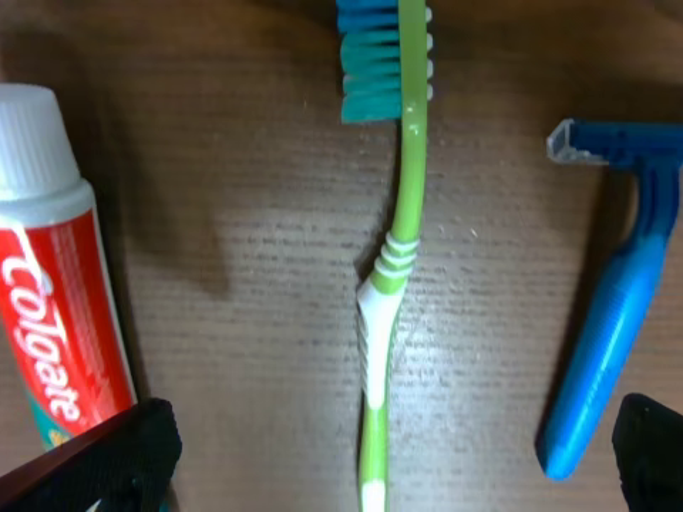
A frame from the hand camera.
gripper-frame vertical shift to the Colgate toothpaste tube @ column 36, row 270	up: 3.0cm
TCP lateral offset to the Colgate toothpaste tube @ column 36, row 270	left: 6.8cm
the green toothbrush @ column 393, row 270 in-plane fingertip correction	right: 0.3cm / up: 2.1cm
finger-to-blue razor @ column 621, row 327 gap	6.3cm
